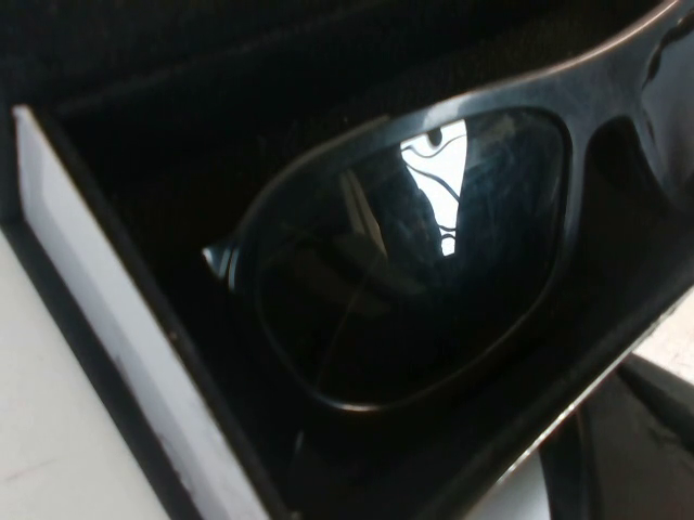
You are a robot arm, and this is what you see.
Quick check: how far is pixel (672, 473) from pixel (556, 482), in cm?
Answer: Somewhere around 2.8 centimetres.
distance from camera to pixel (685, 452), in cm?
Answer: Somewhere near 8.1 centimetres.
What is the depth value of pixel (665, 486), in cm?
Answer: It's 7.3 centimetres away.
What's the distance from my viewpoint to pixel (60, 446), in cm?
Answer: About 10.2 centimetres.
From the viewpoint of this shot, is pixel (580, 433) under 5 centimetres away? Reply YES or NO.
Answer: NO
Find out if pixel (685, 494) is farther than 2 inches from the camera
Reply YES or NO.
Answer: YES
